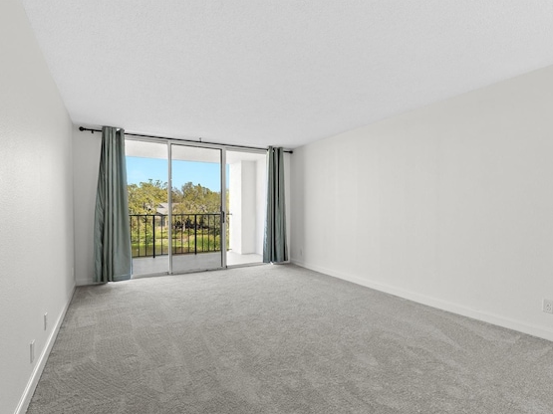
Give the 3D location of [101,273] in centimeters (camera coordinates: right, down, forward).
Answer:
(-253, 95, 435)

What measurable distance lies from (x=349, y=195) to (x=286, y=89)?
7.26 feet

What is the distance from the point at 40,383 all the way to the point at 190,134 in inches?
144

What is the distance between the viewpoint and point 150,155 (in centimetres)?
611

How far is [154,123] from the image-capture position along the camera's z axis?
4174 mm

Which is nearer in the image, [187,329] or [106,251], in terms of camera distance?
[187,329]

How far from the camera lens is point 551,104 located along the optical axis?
2.64 metres

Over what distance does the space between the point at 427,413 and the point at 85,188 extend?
4738 millimetres

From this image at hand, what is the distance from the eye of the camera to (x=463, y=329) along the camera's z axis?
9.28ft

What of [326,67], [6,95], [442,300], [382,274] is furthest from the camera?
[382,274]

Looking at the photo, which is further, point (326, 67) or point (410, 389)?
point (326, 67)

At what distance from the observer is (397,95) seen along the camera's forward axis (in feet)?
10.7

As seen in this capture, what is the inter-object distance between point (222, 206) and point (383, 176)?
2849 mm

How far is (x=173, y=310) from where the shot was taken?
3.31 metres

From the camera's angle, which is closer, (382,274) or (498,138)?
(498,138)

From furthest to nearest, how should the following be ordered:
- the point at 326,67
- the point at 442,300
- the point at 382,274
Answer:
the point at 382,274
the point at 442,300
the point at 326,67

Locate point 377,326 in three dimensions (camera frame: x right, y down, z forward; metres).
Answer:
(0.95, 1.14, 2.90)

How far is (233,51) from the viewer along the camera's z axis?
232cm

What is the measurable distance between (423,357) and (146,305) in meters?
2.88

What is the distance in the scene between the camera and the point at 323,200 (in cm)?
530

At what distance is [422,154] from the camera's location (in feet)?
12.0

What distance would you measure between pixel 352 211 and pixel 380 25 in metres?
2.98

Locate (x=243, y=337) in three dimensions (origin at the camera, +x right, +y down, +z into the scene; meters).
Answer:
(-0.29, 1.14, 2.64)
